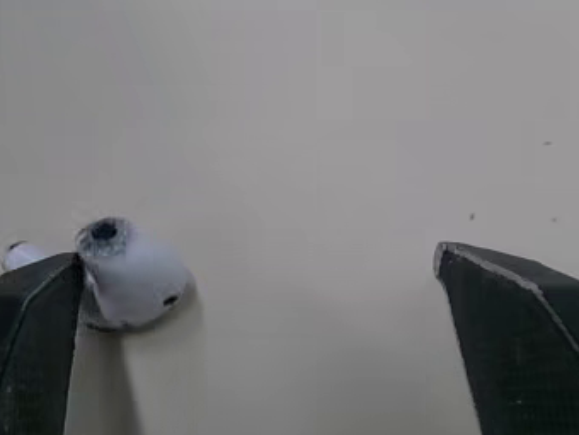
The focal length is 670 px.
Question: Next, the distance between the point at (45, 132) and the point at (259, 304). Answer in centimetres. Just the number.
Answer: 5.7

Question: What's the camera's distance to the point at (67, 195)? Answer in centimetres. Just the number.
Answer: 11.9

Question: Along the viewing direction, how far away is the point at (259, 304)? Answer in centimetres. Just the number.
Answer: 10.9

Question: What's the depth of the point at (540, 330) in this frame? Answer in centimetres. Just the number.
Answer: 7.8

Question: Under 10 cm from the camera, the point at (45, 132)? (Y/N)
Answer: N.

